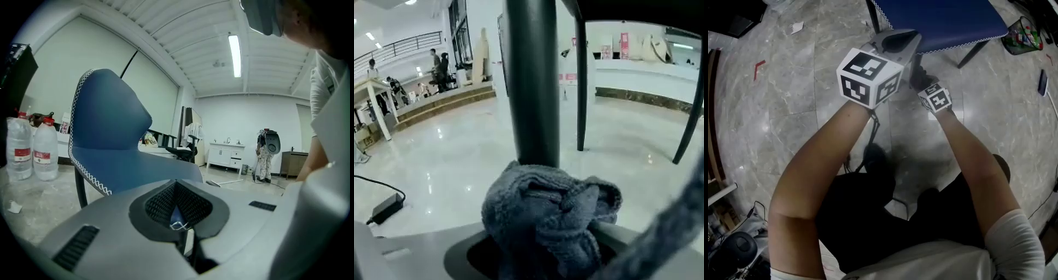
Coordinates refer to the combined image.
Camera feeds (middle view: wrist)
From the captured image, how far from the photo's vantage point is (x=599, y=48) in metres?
1.24

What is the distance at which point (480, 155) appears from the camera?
1.569ft

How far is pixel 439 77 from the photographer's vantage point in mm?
3464

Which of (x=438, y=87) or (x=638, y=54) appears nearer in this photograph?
(x=638, y=54)

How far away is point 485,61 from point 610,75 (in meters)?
2.79

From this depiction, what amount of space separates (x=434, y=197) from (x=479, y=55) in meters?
3.52

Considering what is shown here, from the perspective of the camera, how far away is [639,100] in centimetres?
97.2

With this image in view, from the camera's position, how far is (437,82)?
136.51 inches

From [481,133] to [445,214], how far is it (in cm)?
48.6

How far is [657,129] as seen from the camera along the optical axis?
17.26 inches

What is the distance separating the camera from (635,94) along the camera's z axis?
1001mm

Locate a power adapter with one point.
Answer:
(385, 207)

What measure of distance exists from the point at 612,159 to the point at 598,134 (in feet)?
0.61

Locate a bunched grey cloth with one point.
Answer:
(544, 220)

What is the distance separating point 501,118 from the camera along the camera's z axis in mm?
895

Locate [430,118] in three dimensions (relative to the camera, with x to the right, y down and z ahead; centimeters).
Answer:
(-135.0, -30.8, 160.8)

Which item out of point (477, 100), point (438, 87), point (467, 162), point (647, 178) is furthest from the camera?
point (438, 87)

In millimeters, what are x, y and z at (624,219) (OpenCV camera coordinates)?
(162, 136, 160)

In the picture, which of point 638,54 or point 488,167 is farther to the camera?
point 638,54
